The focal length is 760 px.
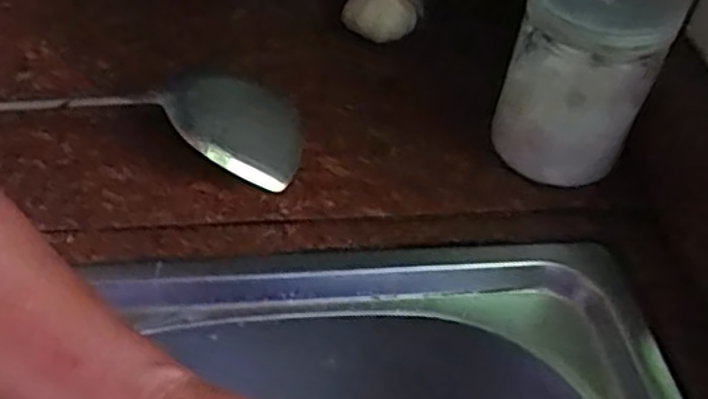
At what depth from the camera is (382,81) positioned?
0.567 metres

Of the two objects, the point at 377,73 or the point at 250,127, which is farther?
the point at 377,73

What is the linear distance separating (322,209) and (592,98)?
0.178m

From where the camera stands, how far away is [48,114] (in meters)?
0.502

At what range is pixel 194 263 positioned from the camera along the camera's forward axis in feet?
1.431

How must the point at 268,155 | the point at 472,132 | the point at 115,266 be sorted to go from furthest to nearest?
the point at 472,132
the point at 268,155
the point at 115,266

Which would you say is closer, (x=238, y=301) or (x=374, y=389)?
(x=238, y=301)

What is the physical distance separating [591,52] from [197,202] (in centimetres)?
24.4

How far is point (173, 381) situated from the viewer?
303 mm

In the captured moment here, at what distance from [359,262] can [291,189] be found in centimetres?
7.3

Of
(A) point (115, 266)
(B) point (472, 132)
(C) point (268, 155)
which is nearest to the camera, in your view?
(A) point (115, 266)

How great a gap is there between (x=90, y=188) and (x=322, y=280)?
0.159 metres

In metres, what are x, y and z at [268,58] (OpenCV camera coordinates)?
(-0.064, -0.105, 0.564)

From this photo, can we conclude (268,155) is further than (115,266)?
Yes

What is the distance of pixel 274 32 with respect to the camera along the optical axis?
1.915 ft

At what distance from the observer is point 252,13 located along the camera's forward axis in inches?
23.64

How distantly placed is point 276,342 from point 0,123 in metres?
0.242

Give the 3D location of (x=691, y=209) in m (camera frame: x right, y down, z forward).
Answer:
(0.189, 0.006, 0.454)

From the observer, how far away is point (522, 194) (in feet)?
1.657

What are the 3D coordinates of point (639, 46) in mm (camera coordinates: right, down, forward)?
(153, -82, 431)

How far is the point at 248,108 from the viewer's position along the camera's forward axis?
0.498 meters

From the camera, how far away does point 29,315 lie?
29.3 centimetres
